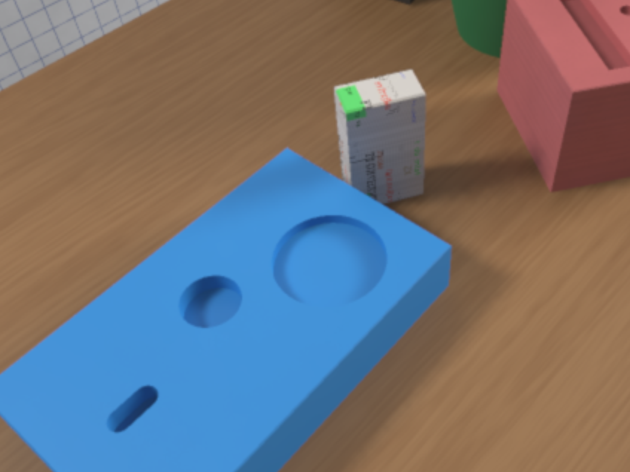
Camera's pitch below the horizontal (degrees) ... 50
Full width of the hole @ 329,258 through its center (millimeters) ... 41
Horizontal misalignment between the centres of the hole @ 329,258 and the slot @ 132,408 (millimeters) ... 80
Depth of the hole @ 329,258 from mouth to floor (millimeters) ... 5
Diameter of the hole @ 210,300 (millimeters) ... 21
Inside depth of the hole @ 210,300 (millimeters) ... 8
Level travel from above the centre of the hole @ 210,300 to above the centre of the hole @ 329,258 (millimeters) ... 43
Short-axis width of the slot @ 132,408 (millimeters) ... 8
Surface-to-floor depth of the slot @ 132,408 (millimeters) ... 8
